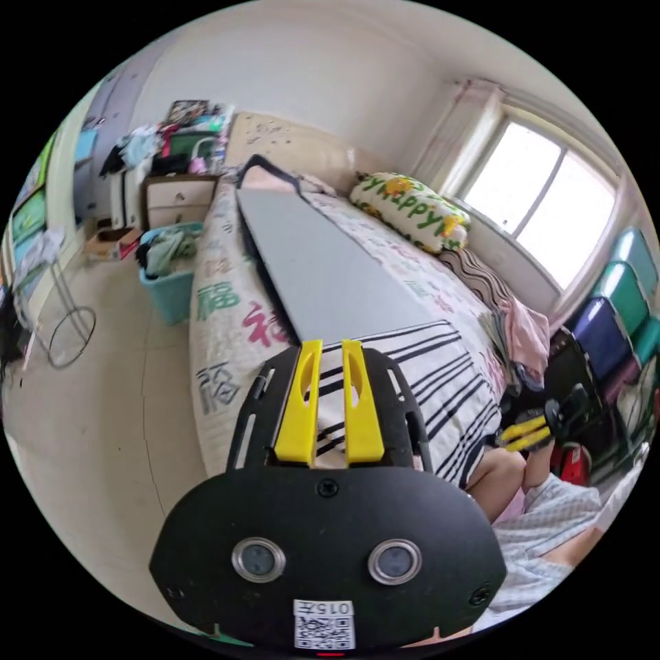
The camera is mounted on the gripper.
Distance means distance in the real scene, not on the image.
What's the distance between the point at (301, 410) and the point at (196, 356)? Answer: Looks like 31 centimetres.
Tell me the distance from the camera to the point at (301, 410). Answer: Looks like 8 centimetres.
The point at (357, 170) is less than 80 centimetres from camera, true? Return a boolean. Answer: False
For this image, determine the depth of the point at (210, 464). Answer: Roughly 20 centimetres.
